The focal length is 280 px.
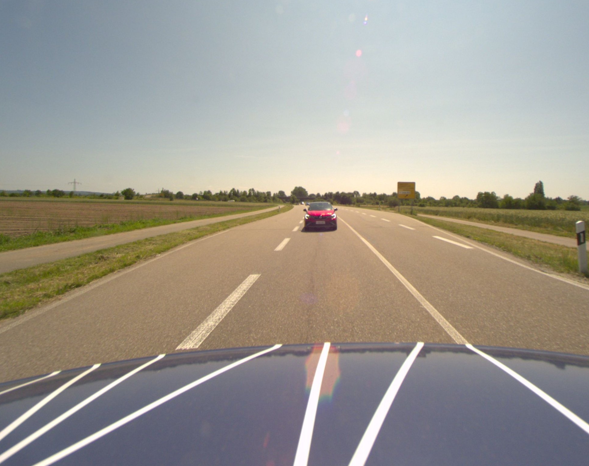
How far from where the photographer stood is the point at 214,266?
26.2ft

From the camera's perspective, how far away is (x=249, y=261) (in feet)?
27.3

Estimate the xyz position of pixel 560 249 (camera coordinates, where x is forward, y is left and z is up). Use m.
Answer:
(10.25, -11.03, -0.73)

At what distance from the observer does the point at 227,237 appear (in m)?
14.3

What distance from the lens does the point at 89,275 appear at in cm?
762

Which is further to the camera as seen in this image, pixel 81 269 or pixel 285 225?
pixel 285 225

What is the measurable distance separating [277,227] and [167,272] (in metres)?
11.3

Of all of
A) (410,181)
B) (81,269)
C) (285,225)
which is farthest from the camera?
(410,181)

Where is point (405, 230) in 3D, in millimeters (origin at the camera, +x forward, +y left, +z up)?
(14401, -6094, 134)

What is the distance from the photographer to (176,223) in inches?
907

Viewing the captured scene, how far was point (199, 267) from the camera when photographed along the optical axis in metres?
7.88

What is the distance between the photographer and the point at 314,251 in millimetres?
9609

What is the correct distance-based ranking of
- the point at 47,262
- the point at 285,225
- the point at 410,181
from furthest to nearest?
the point at 410,181, the point at 285,225, the point at 47,262

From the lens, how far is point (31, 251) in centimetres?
1140

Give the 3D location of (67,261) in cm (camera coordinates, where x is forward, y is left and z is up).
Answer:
(924, 664, -79)

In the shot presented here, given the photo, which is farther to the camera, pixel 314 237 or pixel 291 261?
pixel 314 237

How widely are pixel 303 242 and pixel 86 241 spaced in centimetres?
1002

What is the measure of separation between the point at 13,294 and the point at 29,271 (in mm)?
1973

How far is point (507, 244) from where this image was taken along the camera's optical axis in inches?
413

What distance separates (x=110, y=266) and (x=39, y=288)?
6.13 feet

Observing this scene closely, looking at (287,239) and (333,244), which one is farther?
(287,239)

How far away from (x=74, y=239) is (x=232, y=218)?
57.8 ft

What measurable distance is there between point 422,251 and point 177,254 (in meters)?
8.11
